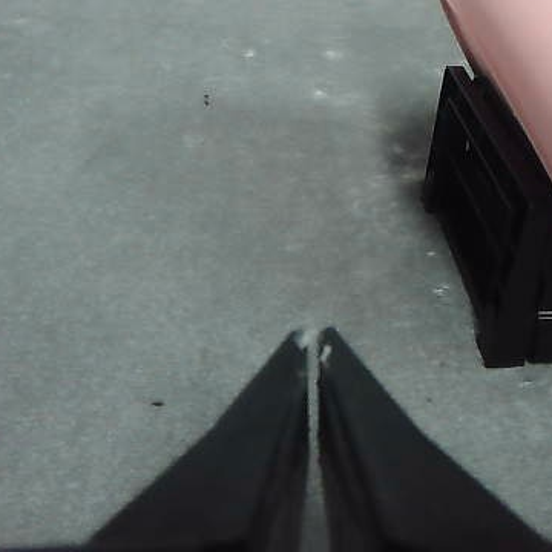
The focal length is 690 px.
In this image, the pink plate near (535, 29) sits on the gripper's right.
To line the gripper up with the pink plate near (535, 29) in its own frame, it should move 2.5 inches right and 1.7 inches up.
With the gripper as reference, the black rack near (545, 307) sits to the right.
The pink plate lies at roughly 8.0 inches from the camera.
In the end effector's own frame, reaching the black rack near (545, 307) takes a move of 3.5 inches right, 2.7 inches down and 5.2 inches forward.
